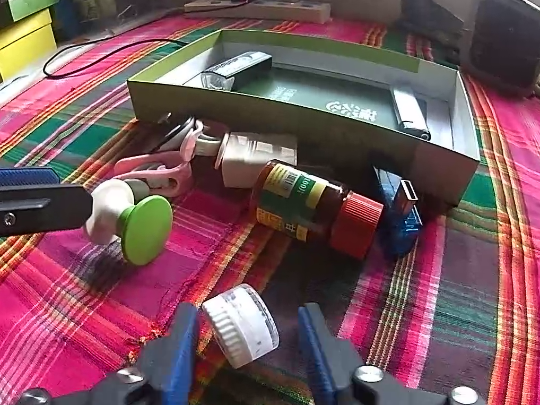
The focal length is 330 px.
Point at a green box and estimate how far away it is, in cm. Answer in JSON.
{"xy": [346, 129], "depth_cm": 16.7}
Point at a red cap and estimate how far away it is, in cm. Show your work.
Location: (351, 234)
Edge pixels: (344, 252), (366, 197)
Span in pixels = √((366 − 344)² + (252 − 197)²) = 59 px
Physical span ≈ 2.5 cm
Depth = focal length × physical span ÷ span in pixels = 330 × 2.5 ÷ 59 = 14.0 cm
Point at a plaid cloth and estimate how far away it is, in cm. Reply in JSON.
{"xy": [68, 318], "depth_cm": 13.2}
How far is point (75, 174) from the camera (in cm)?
20.4
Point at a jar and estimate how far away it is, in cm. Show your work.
Location: (310, 208)
Edge pixels: (253, 187), (374, 232)
Span in pixels = √((374 − 253)² + (232 − 187)²) = 129 px
Physical span ≈ 5.5 cm
Depth = focal length × physical span ÷ span in pixels = 330 × 5.5 ÷ 129 = 14.1 cm
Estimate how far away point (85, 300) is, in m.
0.138
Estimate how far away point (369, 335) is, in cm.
12.2
